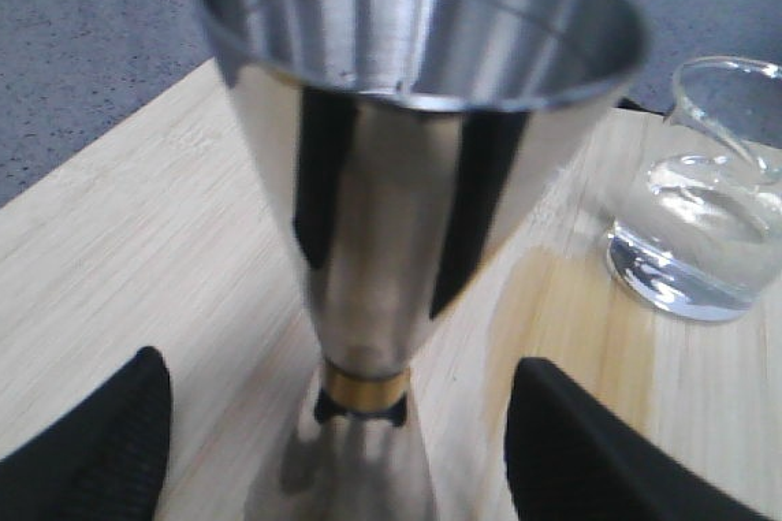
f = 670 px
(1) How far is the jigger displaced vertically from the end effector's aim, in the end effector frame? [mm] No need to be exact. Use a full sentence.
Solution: The vertical component of the jigger's offset from the gripper axis, in the wrist image, is 58 millimetres up.
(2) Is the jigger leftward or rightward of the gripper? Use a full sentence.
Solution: With respect to the fingers, the jigger is located on the right.
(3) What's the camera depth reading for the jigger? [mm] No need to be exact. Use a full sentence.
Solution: The z-distance from the camera to the jigger is 92 millimetres.
